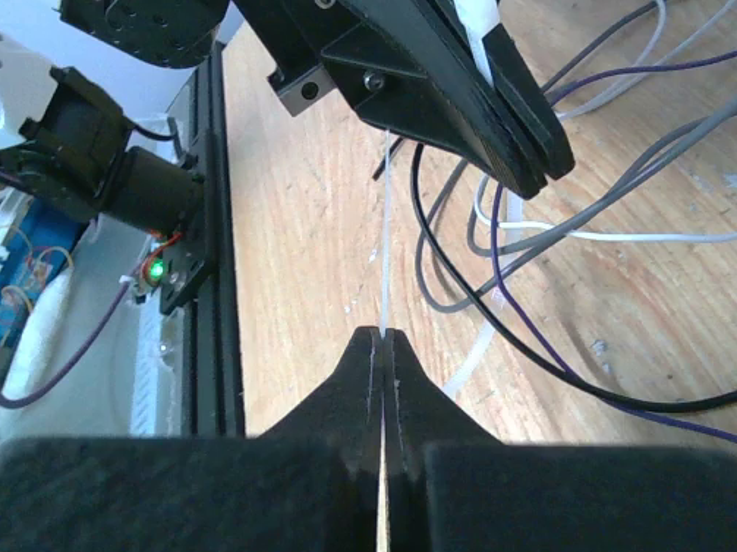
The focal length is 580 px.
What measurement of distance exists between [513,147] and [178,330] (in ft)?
1.160

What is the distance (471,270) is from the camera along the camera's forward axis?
0.229 m

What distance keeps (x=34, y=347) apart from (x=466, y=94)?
716 millimetres

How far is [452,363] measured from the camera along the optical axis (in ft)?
0.716

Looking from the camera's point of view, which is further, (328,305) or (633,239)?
(328,305)

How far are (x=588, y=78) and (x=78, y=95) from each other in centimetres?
36.5

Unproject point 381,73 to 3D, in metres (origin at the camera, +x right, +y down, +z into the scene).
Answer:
(0.004, -0.061, 0.173)

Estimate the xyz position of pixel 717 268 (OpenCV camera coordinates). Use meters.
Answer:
(0.098, -0.002, 0.155)

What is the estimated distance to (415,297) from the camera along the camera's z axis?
0.249 metres

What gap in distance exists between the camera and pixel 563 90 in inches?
8.99

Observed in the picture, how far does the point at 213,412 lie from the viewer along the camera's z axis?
0.342m

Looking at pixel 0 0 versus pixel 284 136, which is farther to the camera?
pixel 0 0

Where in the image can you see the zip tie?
(386, 255)

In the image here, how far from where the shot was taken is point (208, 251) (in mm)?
426

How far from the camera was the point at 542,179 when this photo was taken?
12.5 cm

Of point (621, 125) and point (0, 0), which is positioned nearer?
point (621, 125)

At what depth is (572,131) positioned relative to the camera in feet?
0.711
